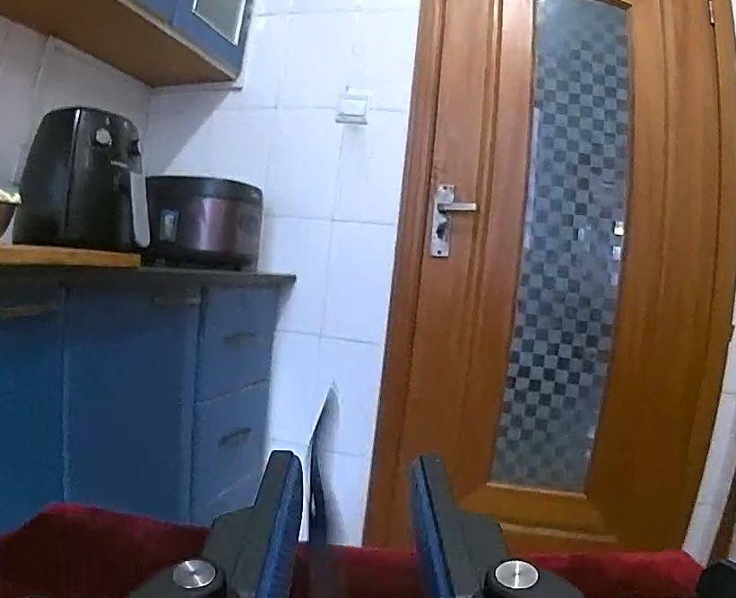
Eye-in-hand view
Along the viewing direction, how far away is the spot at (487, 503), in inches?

51.9 inches.

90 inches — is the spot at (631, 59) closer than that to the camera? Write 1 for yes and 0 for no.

1

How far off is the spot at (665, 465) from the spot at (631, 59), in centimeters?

103.7 centimeters.

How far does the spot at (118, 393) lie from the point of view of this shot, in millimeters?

804 millimeters.

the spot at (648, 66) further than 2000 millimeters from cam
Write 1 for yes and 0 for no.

0

